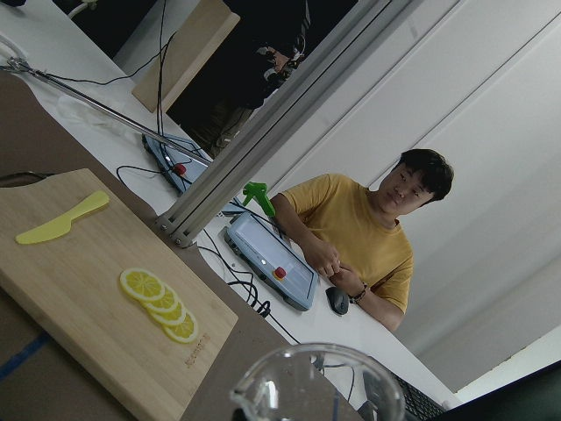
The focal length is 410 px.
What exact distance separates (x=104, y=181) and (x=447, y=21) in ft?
7.168

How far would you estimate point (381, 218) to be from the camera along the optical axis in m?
1.527

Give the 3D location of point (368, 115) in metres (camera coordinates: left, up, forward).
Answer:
(-0.516, 0.556, 2.404)

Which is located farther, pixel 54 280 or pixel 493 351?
pixel 493 351

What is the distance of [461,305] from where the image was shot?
7.738ft

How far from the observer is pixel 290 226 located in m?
1.316

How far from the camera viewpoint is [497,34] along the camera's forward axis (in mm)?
2189

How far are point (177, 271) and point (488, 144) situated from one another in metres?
2.268

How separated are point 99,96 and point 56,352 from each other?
0.841 metres

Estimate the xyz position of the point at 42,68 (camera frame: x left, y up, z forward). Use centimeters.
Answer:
(57.2, 33.5, 96.6)

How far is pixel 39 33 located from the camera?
109.2cm

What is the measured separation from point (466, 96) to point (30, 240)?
7.794ft

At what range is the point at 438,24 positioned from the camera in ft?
7.233

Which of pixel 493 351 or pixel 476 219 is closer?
pixel 493 351

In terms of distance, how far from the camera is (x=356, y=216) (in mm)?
1501

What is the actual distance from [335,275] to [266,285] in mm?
363

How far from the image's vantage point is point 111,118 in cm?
102.3

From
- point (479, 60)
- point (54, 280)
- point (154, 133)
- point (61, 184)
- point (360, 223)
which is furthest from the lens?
point (479, 60)

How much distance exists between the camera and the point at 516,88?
225.0cm

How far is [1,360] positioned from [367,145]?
229.3 centimetres

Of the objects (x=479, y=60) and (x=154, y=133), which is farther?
(x=479, y=60)

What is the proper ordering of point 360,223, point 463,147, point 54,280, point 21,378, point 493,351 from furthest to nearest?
point 463,147
point 493,351
point 360,223
point 54,280
point 21,378

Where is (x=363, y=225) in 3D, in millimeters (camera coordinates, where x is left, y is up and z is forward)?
(-302, -62, 1498)
